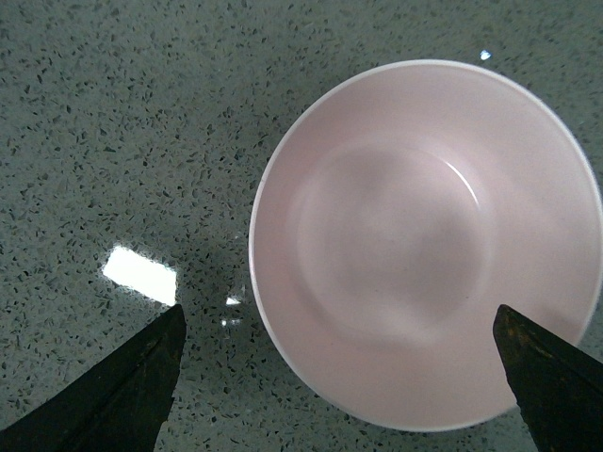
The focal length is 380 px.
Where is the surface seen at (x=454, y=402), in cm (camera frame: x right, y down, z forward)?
(5.2, 5.8, 12.6)

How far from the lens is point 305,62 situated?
0.528ft

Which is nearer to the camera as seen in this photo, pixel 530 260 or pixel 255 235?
pixel 255 235

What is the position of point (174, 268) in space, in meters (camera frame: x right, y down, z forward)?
(-0.052, 0.016, 0.153)

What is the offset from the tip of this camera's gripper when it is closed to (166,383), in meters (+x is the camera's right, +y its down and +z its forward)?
(-0.040, 0.014, -0.012)

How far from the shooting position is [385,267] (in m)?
0.163

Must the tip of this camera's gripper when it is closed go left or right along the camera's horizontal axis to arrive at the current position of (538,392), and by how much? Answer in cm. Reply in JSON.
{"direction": "right", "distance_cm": 4.5}

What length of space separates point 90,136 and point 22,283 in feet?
0.213

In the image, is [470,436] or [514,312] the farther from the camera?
[470,436]

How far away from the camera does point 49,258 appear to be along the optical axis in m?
0.148

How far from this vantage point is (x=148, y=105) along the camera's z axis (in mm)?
153

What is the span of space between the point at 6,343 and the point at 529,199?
211mm

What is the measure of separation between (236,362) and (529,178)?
0.135 metres

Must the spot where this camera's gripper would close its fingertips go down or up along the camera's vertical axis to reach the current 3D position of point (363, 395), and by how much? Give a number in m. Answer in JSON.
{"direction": "down", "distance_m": 0.031}

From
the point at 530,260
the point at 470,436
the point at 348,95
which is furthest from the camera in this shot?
the point at 470,436

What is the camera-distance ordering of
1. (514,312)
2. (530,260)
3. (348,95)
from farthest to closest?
1. (530,260)
2. (348,95)
3. (514,312)

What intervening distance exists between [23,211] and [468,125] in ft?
0.584

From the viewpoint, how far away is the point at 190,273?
154mm

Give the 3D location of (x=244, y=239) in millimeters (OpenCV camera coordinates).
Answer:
(-24, 4, 157)

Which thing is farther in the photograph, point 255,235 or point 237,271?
point 237,271

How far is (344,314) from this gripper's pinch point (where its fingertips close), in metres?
0.059

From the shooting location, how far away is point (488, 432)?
0.167 meters

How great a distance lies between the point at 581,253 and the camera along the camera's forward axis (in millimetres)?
128

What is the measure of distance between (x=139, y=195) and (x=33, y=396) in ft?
0.295

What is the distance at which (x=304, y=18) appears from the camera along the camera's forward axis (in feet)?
0.529

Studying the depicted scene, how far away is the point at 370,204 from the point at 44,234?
0.134 meters

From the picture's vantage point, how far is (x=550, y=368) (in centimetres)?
8.0
